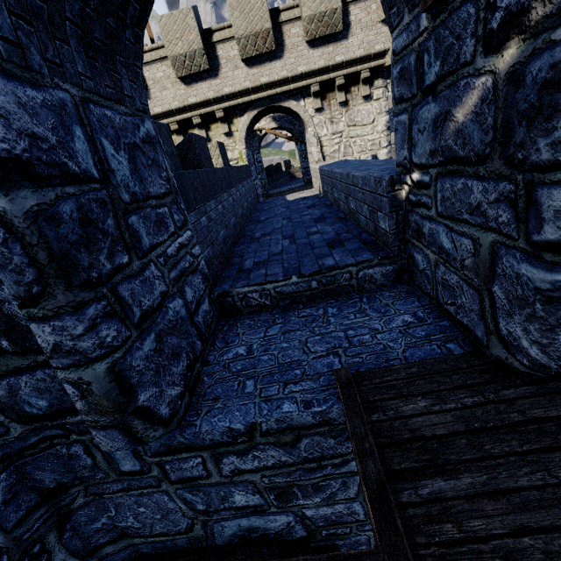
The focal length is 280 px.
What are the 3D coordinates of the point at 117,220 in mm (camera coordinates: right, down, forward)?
(-1304, -479, 2238)

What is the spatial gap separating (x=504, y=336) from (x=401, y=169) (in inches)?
85.6

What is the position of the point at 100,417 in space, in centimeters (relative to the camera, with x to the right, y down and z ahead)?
(-132, 101, 206)

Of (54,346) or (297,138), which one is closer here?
(54,346)

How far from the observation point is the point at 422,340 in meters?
2.87

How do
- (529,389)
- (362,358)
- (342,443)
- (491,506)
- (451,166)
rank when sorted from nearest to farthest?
1. (491,506)
2. (529,389)
3. (451,166)
4. (342,443)
5. (362,358)

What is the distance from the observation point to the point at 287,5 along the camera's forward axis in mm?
10133

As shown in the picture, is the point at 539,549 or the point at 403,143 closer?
the point at 539,549

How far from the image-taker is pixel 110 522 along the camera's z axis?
9.96 ft

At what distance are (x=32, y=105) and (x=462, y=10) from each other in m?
2.83

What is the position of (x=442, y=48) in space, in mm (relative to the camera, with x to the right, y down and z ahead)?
(1261, -1808, 2188)

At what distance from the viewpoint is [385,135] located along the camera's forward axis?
1219 centimetres

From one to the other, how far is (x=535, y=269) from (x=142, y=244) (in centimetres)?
296

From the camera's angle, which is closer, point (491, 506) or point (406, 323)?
point (491, 506)

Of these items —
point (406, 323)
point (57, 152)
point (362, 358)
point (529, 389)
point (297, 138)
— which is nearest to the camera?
point (57, 152)

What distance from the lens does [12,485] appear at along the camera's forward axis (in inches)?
97.7

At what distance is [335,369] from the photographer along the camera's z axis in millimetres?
2705

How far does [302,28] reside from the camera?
1038 cm

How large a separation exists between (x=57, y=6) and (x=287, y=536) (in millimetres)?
5176

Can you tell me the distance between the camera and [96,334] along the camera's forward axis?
1.86 meters

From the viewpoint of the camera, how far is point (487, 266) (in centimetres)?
220

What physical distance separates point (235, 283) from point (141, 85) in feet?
8.63

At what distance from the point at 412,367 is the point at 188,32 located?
12982mm
